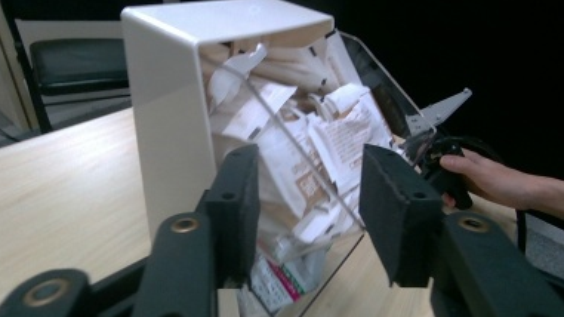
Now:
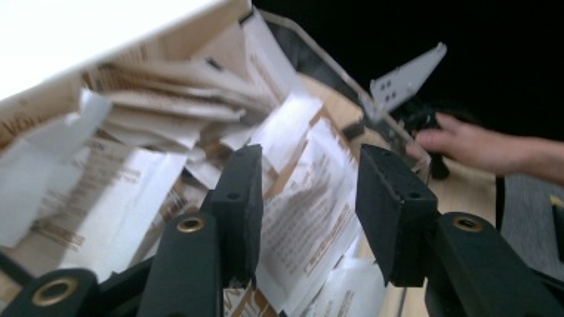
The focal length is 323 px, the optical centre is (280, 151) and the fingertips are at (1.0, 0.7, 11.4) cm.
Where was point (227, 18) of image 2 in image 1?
[318, 34]
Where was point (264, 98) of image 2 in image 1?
[332, 83]
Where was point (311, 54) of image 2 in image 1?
[370, 60]
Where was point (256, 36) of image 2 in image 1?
[334, 45]
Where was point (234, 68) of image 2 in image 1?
[321, 58]
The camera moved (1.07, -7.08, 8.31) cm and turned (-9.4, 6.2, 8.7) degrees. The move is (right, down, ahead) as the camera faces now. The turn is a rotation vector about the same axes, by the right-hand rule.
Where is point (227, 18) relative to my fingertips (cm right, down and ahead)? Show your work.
Same point in image 1: (318, 34)
Lens distortion: small
Without the rotation = (318, 34) rotated by (9.4, -6.2, -8.7) degrees = (261, -32)
Parallax in y = -32 − 18 = -50 px
Pixels from centre = -32 − 151 = -183 px
Depth = (focal length × move down − pixels from centre × move ahead) / parallax = (323 × (-7.08) − (-183) × 8.31) / (-50) = (-2286.84 − (-1520.73)) / (-50) = -766.11 / (-50) = 15.3 cm
Right of the camera = (x − centre x) × depth / focal length = (227 − 280) × 15.3 / 323 = -2.5 cm
Down from the camera = (y − centre y) × depth / focal length = (18 − 151) × 15.3 / 323 = -6.3 cm
Offset = (right, down, depth) − fingertips = (-2.5, -6.3, 15.3) − (1.0, 0.7, 11.4) = (-3.5, -7.0, 3.9) cm
Would the fingertips close on that exact spot? no
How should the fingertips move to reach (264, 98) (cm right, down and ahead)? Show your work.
Same point in image 1: (332, 83)
Lens distortion: small
Without the rotation = (332, 83) rotated by (9.4, -6.2, -8.7) degrees = (283, 21)
Parallax in y = 21 − 98 = -77 px
Pixels from centre = 21 − 151 = -130 px
Depth = (focal length × move down − pixels from centre × move ahead) / parallax = (323 × (-7.08) − (-130) × 8.31) / (-77) = (-2286.84 − (-1080.3)) / (-77) = -1206.54 / (-77) = 15.7 cm
Right of the camera = (x − centre x) × depth / focal length = (264 − 280) × 15.7 / 323 = -0.8 cm
Down from the camera = (y − centre y) × depth / focal length = (98 − 151) × 15.7 / 323 = -2.6 cm
Offset = (right, down, depth) − fingertips = (-0.8, -2.6, 15.7) − (1.0, 0.7, 11.4) = (-1.8, -3.3, 4.3) cm
Would the fingertips close on that exact spot? no
